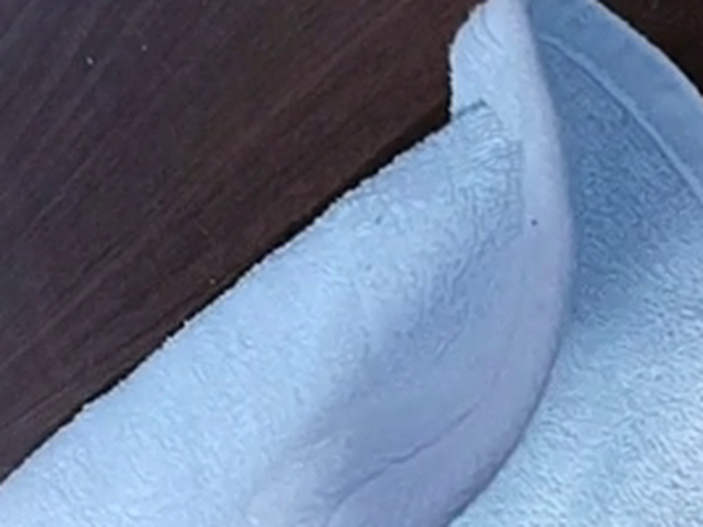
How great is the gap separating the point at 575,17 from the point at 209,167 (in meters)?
0.15

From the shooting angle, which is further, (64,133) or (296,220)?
(64,133)

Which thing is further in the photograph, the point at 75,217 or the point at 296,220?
the point at 75,217

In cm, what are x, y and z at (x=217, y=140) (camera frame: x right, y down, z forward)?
(-4.5, -4.1, 29.5)

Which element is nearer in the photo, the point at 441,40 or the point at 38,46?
the point at 441,40

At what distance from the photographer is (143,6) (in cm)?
32.2

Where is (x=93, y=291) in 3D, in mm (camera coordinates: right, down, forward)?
(-103, 12, 348)

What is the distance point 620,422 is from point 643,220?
0.159ft

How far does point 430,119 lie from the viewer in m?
0.24

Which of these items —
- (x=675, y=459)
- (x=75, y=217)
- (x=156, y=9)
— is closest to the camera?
(x=675, y=459)

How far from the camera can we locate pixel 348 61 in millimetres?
256

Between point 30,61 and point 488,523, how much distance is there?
283 millimetres

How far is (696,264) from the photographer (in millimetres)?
192

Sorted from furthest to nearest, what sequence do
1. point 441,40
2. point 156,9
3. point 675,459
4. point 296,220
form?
point 156,9 > point 296,220 > point 441,40 > point 675,459

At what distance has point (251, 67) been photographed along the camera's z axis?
28.3 centimetres

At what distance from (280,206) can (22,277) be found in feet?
0.56

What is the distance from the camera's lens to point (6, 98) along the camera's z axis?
0.39m

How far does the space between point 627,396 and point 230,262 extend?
0.466 feet

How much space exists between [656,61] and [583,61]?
0.02m

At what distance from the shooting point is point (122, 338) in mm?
336

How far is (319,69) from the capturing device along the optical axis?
26.4 centimetres

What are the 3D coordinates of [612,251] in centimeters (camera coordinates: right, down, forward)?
(6.1, -0.2, 20.3)

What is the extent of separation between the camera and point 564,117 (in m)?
0.20
